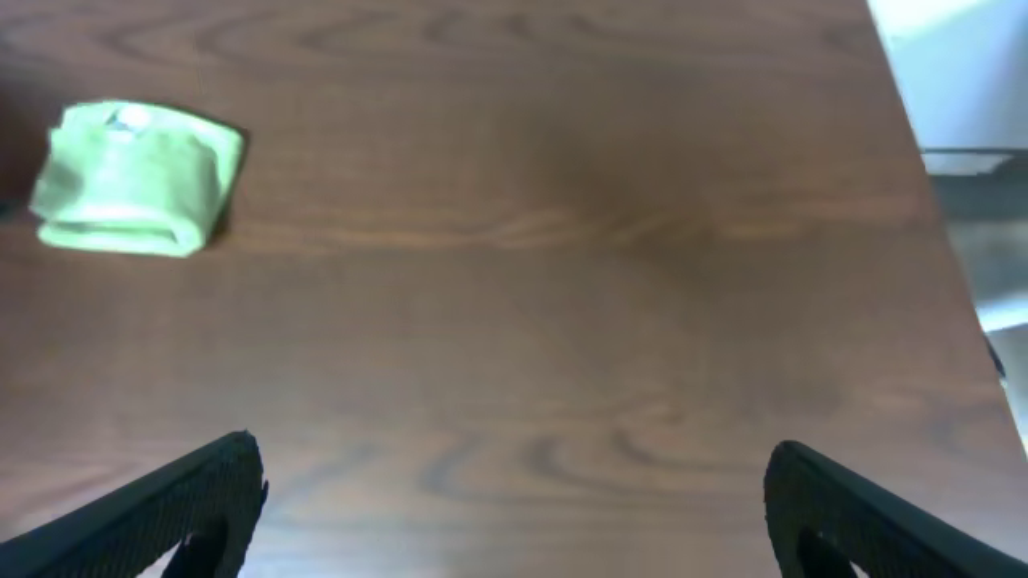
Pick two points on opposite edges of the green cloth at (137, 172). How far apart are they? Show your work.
Physical span ≈ 13.8 cm
Opposite edges: (120, 250), (152, 106)
Span in pixels = sqrt((152 - 120)^2 + (250 - 106)^2) = 148 px
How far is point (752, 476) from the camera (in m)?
0.468
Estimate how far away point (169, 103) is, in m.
0.519
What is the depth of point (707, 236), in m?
0.532
